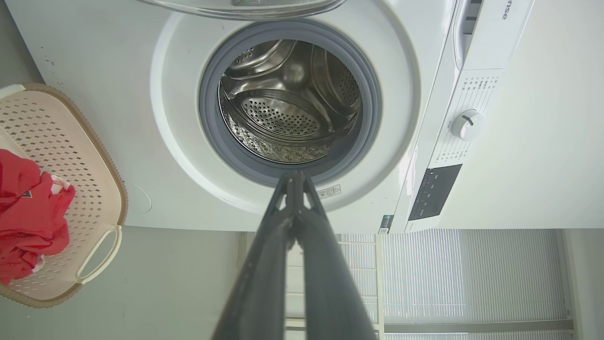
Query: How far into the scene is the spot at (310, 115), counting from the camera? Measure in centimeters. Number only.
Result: 50.3
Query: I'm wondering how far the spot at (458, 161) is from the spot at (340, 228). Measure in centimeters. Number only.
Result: 29.8
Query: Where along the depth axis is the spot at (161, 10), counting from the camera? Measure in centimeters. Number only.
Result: 34.4
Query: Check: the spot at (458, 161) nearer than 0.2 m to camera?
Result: nope
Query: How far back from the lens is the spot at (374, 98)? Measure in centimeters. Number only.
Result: 43.0
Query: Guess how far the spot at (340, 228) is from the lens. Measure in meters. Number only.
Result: 0.578
